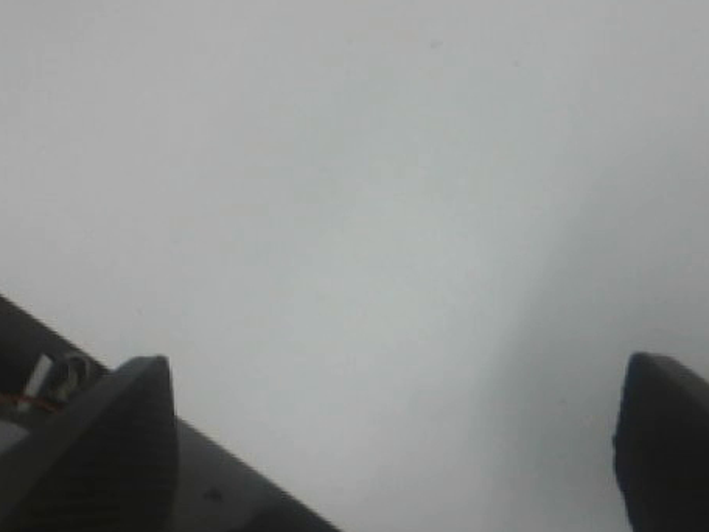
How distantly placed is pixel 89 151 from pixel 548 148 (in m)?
0.17

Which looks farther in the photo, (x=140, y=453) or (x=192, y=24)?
(x=192, y=24)

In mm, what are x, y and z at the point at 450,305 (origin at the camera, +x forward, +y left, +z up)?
(245, -30, -12)

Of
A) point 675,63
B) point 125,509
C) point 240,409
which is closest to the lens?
point 125,509

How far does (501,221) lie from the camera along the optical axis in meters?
0.24

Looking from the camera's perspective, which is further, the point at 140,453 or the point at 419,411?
the point at 419,411

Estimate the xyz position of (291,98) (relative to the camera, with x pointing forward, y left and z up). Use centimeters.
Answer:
(27.1, 2.2, 5.9)

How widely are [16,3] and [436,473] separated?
0.814 feet

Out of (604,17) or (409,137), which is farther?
(409,137)

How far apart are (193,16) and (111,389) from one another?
21.5 centimetres

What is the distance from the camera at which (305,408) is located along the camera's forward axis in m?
0.26

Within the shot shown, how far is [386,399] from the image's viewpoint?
25.1 centimetres

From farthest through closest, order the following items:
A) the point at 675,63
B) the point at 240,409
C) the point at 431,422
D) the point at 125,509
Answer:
1. the point at 240,409
2. the point at 431,422
3. the point at 675,63
4. the point at 125,509

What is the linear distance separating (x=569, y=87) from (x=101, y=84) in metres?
0.18

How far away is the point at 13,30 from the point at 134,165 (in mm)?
85

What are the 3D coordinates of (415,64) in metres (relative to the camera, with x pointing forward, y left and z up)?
(0.253, -0.020, 0.067)

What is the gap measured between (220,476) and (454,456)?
0.08 m

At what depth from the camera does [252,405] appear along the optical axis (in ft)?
0.88

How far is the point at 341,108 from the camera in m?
0.26

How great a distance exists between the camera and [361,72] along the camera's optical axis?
0.26m

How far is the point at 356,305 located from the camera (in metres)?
0.26

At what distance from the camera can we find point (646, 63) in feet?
0.74

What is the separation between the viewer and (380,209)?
0.26 m
